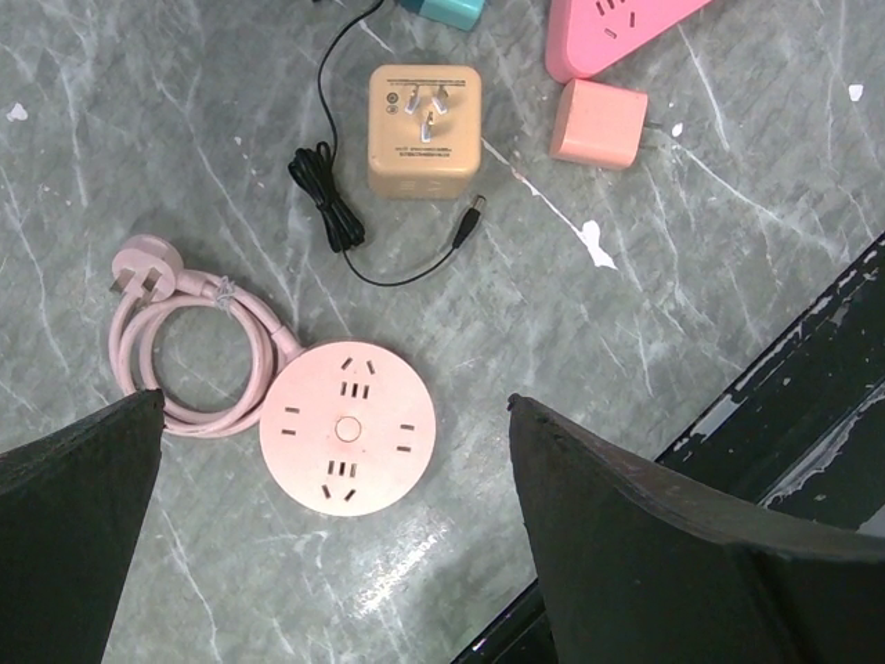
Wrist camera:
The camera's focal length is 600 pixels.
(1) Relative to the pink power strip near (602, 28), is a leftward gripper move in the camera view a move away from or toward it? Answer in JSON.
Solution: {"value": "away from"}
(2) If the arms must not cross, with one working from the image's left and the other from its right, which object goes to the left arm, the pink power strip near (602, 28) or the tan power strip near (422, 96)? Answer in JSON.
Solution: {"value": "the tan power strip"}
